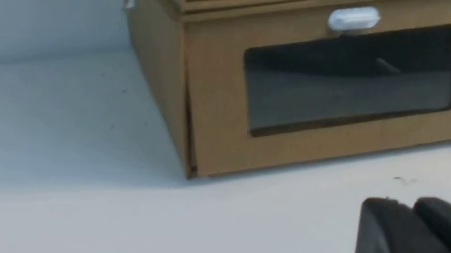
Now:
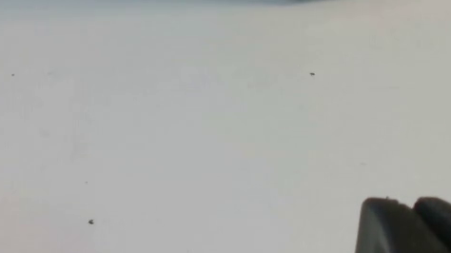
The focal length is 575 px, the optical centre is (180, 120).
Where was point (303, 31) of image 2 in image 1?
[193, 217]
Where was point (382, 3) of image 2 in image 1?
[264, 187]
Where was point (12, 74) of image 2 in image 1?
out of view
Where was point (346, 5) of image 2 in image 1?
[232, 189]
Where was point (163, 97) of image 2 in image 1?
out of view
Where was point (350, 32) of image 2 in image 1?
[236, 218]
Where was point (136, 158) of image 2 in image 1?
out of view
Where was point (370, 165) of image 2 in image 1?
out of view
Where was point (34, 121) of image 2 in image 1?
out of view
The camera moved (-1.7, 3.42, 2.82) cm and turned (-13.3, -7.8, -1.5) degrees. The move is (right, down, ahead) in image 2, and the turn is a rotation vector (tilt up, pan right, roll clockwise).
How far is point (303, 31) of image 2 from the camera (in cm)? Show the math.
Match in image 1: (193, 217)
Lens distortion: small
Corrected for the turn = (193, 217) rotated by (13.3, 7.8, 1.5) degrees = (271, 84)
Disparity in y = 84 - 31 = 53 px
Pixels from centre = 84 - 120 = -36 px
Depth = (focal length * move down - pixels from centre * move ahead) / disparity = (575 * 3.42 - (-36) * 2.82) / 53 = (1966.5 - (-101.52)) / 53 = 2068.02 / 53 = 39.0 cm
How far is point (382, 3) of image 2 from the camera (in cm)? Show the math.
Match in image 1: (264, 187)
Lens distortion: small
Corrected for the turn = (264, 187) rotated by (13.3, 7.8, 1.5) degrees = (346, 56)
Disparity in y = 56 - 3 = 53 px
Pixels from centre = 56 - 120 = -64 px
Depth = (focal length * move down - pixels from centre * move ahead) / disparity = (575 * 3.42 - (-64) * 2.82) / 53 = (1966.5 - (-180.48)) / 53 = 2146.98 / 53 = 40.5 cm
